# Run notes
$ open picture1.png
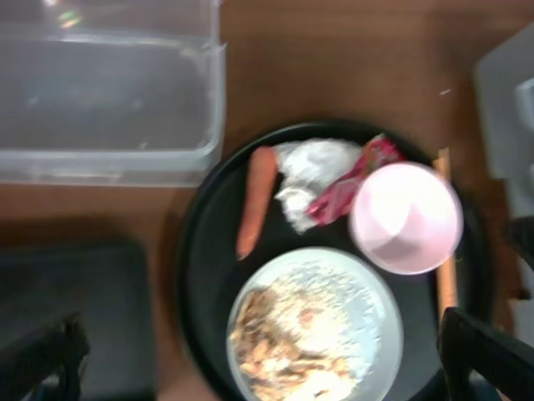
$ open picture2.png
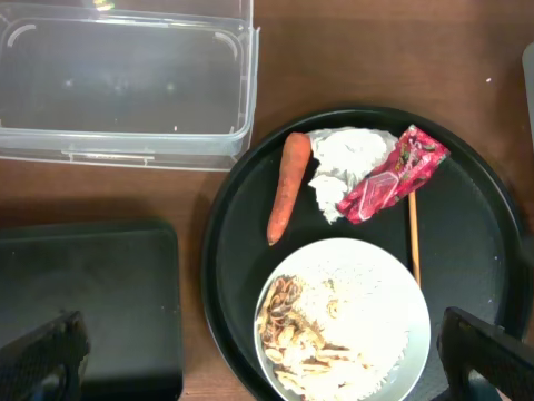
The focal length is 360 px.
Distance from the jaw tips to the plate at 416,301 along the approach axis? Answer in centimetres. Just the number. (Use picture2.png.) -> 23.2
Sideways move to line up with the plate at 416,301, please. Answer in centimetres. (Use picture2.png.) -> 16.3 to the right
